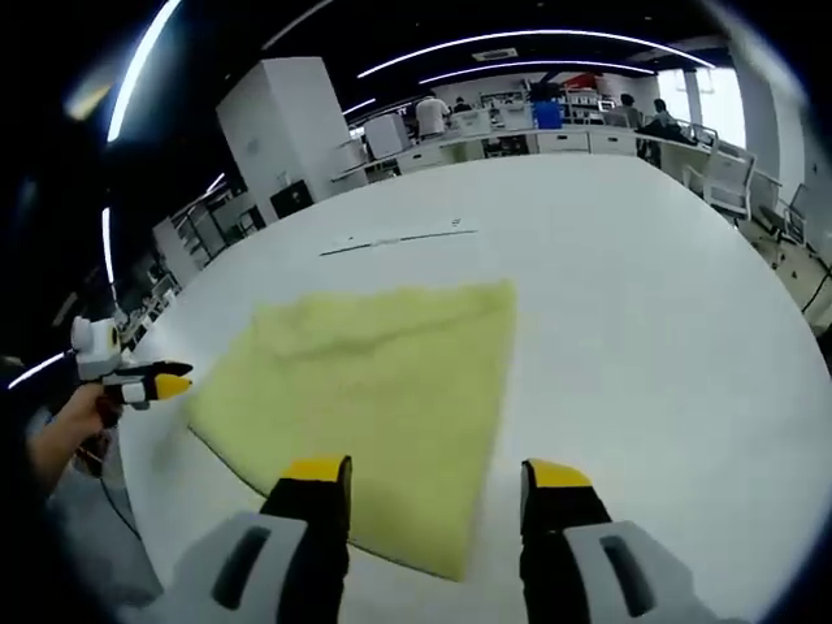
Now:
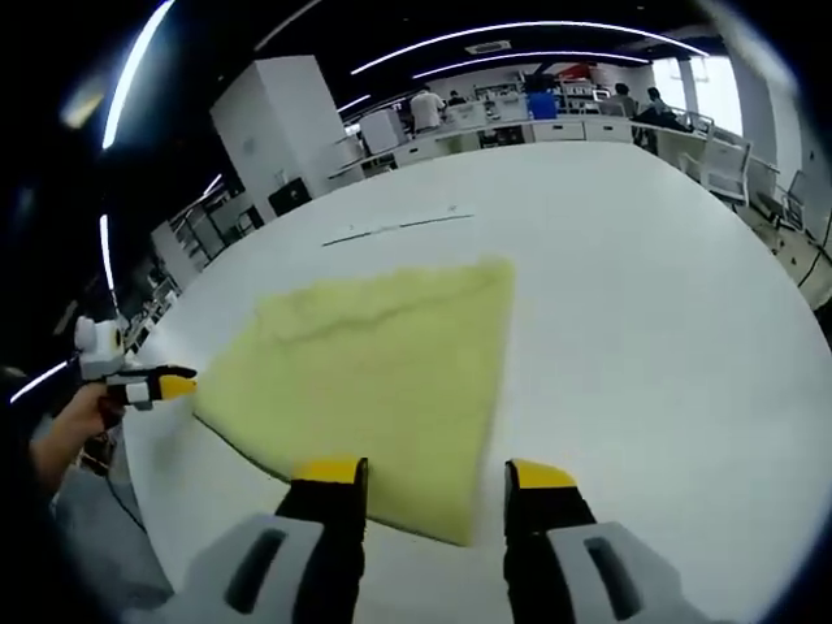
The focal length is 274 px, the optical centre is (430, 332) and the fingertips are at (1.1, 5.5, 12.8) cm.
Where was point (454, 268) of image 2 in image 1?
[455, 288]
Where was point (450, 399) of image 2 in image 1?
[450, 428]
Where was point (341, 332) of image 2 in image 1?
[338, 351]
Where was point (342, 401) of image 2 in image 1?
[338, 425]
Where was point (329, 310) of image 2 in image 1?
[326, 326]
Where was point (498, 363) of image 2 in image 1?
[499, 392]
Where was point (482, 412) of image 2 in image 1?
[483, 440]
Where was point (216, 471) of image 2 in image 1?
[210, 481]
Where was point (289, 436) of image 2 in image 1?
[283, 458]
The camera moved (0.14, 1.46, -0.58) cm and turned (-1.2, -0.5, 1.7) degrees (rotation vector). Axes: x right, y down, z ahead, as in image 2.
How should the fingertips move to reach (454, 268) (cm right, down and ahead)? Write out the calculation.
Match in image 1: (455, 288)
Lens distortion: too large to triangulate
Depth ≈ 26.2 cm
Right of the camera ≈ 2.4 cm
Down from the camera ≈ -6.3 cm
From the fingertips = (right, down, depth) − fingertips = (2.4, -6.3, 26.2) − (1.1, 5.5, 12.8) = (1.3, -11.8, 13.4) cm
Between the fingers? no
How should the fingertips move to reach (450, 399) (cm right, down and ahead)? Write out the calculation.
Match in image 1: (450, 428)
Lens distortion: too large to triangulate
Depth ≈ 15.8 cm
Right of the camera = (x − centre x) × depth / focal length = (450 − 430) × 15.8 / 274 = 1.2 cm
Down from the camera = (y − centre y) × depth / focal length = (399 − 332) × 15.8 / 274 = 3.9 cm
From the fingertips = (right, down, depth) − fingertips = (1.2, 3.9, 15.8) − (1.1, 5.5, 12.8) = (0.1, -1.6, 3.0) cm
Between the fingers? no
